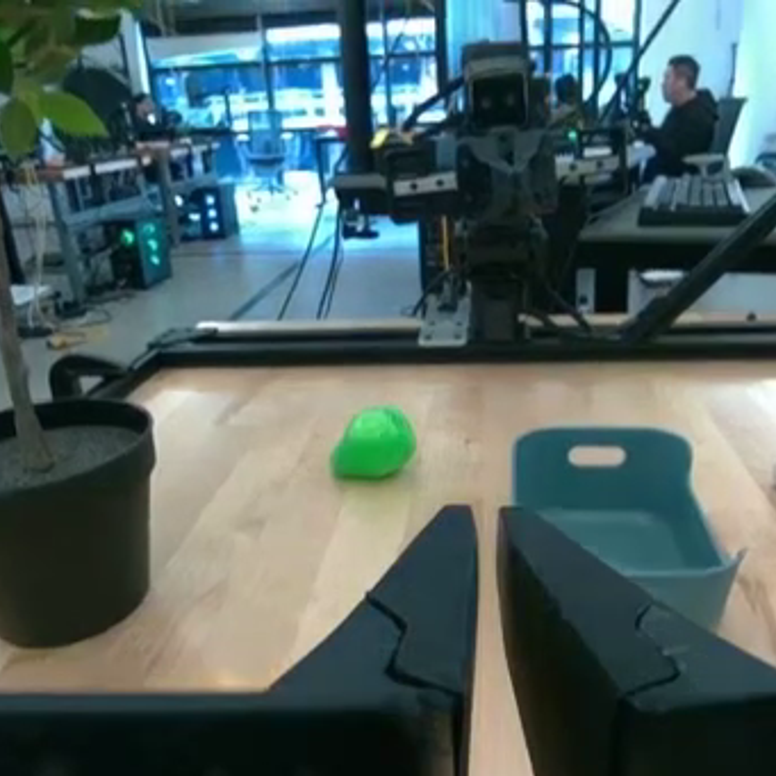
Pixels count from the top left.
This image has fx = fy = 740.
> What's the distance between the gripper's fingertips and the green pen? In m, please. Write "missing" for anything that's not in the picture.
missing
